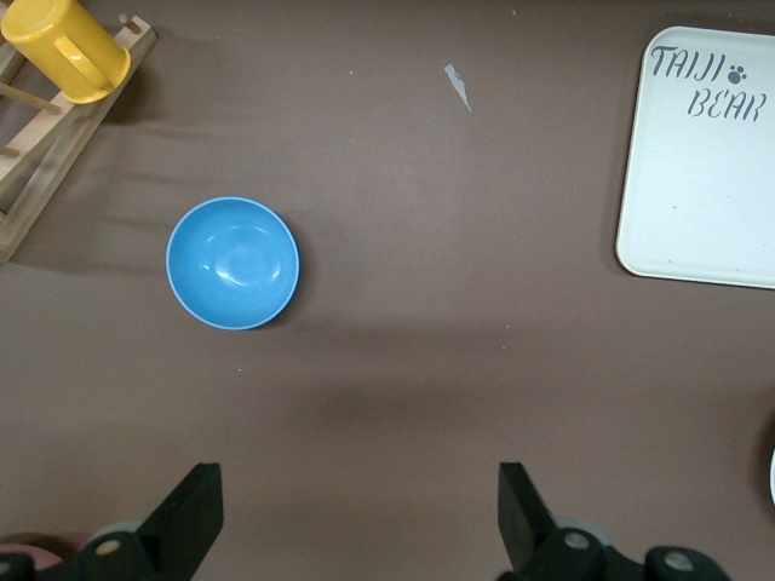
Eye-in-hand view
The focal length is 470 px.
Q: What does the arm have to do, in the gripper's frame, to bring its fingertips to the blue bowl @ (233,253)? I need it in cm. Round it. Digits only. Count right and up and forward as positive.
A: -16, 8, 35
